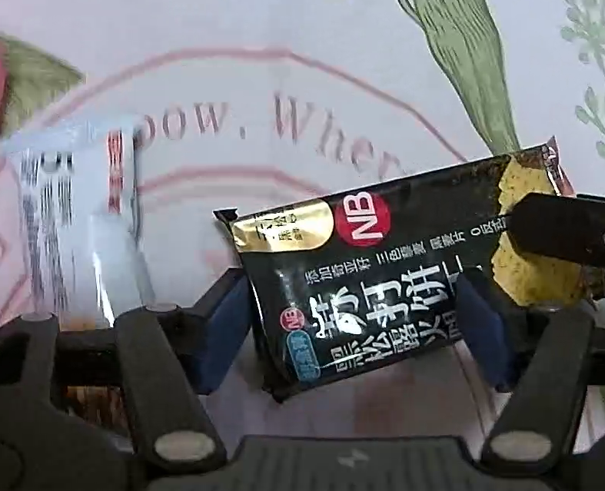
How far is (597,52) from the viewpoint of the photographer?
0.235 meters

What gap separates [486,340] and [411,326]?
41mm

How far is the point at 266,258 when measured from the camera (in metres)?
0.156

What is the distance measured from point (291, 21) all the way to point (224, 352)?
13.8 cm

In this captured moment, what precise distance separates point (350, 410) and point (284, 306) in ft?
0.129

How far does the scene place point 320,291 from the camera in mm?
156

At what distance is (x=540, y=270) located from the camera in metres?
0.163

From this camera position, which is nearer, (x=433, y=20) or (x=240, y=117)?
(x=240, y=117)

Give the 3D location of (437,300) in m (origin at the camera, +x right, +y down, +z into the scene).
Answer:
(0.038, 0.016, 0.159)

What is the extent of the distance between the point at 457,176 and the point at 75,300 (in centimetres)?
11.4

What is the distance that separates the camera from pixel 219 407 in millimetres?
160

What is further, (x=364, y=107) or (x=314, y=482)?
(x=364, y=107)

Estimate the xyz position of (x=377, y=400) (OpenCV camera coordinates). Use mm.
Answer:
(22, 47, 168)

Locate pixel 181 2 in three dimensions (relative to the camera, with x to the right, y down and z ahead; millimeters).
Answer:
(-48, -91, 203)

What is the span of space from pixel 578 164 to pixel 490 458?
0.600ft

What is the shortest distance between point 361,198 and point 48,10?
14.0 cm

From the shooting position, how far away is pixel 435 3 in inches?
8.90

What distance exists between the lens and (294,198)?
186 millimetres

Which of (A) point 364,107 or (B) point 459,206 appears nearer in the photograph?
(B) point 459,206

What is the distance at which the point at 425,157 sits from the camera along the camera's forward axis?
20.0cm

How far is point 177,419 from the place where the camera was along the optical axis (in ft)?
0.231

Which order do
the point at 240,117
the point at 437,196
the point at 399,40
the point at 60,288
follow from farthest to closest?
1. the point at 399,40
2. the point at 240,117
3. the point at 437,196
4. the point at 60,288

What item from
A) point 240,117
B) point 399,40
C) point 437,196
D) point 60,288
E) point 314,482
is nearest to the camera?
point 314,482
